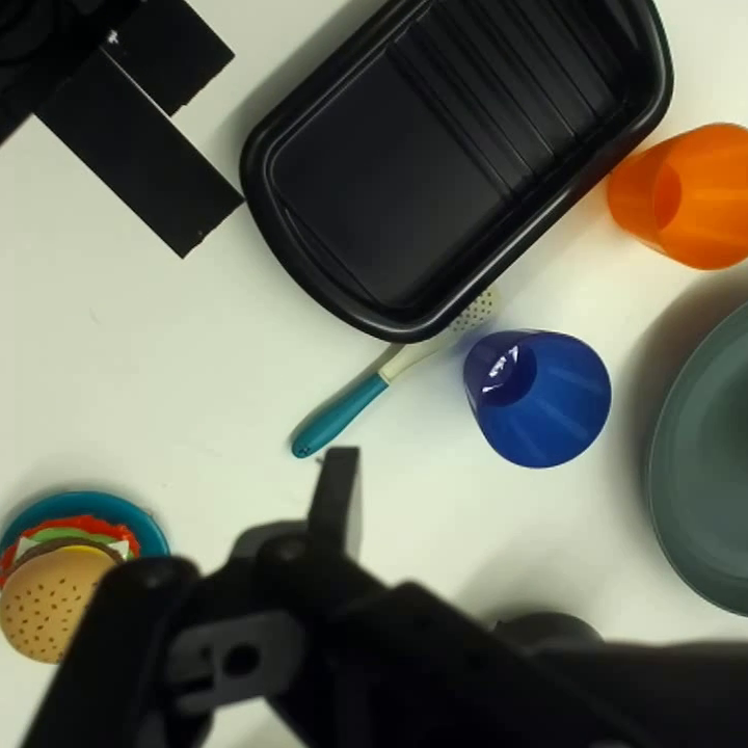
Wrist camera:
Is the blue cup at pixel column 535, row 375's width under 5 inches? yes
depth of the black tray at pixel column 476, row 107 about 18.1 inches
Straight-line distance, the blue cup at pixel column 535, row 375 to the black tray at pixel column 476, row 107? about 6.8 inches
